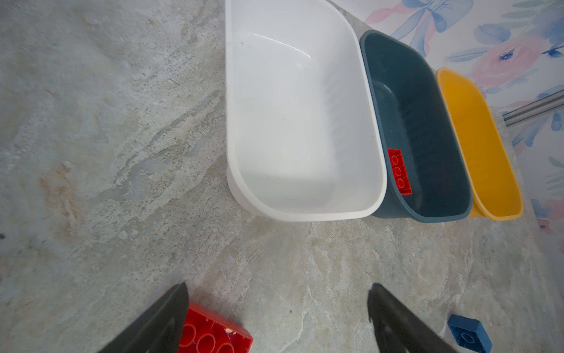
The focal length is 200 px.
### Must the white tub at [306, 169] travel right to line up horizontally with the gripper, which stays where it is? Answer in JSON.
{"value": false}

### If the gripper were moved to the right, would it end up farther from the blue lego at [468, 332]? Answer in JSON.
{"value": false}

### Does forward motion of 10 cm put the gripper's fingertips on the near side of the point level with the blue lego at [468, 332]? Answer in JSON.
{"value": false}

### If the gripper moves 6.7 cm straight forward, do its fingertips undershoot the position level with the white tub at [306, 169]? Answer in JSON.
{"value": true}

